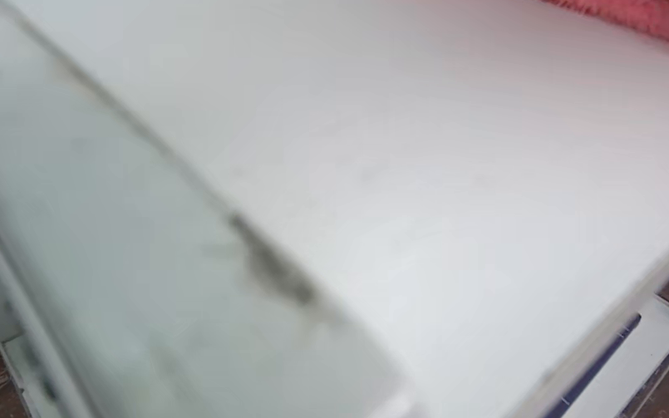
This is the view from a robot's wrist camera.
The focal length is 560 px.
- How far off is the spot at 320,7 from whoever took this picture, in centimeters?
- 11.4 cm.
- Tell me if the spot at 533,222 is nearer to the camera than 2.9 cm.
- No.
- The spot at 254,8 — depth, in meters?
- 0.108 m.
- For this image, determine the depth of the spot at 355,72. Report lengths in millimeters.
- 91 mm.
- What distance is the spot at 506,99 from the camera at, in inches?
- 3.6 in.
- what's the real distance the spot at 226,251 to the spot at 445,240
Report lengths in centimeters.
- 2.3 cm.
